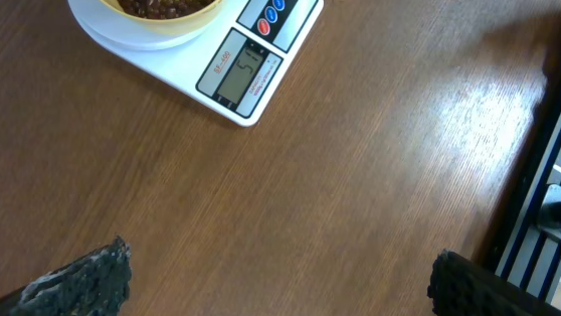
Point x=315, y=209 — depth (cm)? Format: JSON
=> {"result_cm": 30.9}
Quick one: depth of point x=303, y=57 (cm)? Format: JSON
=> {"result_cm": 32.4}
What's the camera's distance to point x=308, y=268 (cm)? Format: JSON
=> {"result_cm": 30.3}
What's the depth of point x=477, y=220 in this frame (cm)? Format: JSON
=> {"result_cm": 32.1}
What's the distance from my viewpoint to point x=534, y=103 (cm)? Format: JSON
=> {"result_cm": 33.9}
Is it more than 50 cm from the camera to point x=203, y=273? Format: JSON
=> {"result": false}
